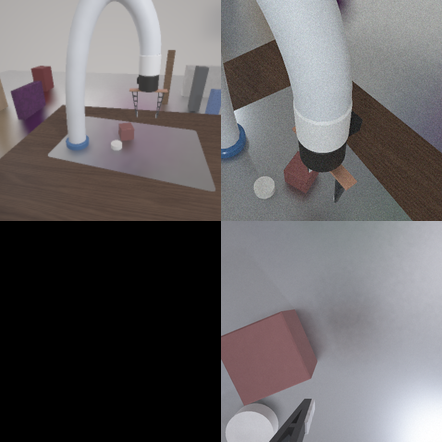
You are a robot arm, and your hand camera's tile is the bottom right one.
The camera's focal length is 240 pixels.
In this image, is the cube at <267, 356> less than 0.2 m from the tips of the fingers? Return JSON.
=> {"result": true}
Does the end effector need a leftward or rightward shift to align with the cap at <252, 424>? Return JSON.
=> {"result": "left"}
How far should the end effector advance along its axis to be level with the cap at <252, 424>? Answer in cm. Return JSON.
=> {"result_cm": 8}
